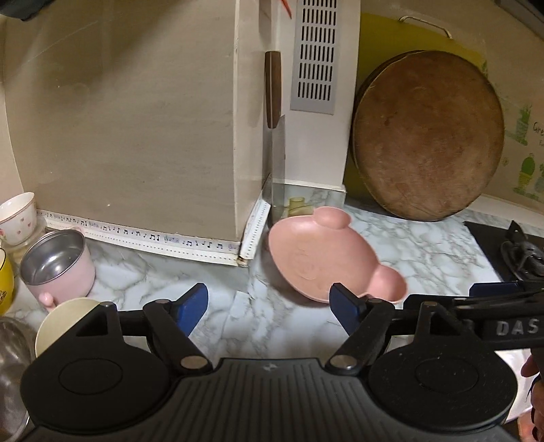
The spot at <219, 268> lies at roughly 31.5cm from the camera.
From the pink bear-shaped plate near <323, 252> to the spot at <219, 268> it is 18.0cm.
From the viewpoint of this photo, the pink steel-lined cup near <58, 265> is 30.3cm away.
The range from the camera to the round wooden board near <428, 136> is 40.3cm.
Measured in 3D, the distance from the spot at <366, 254> to the pink steel-lined cup near <58, 265> is 50.2cm.
Measured in 3D, the distance from the round wooden board near <428, 136> to the spot at <430, 249> is 22.4cm.
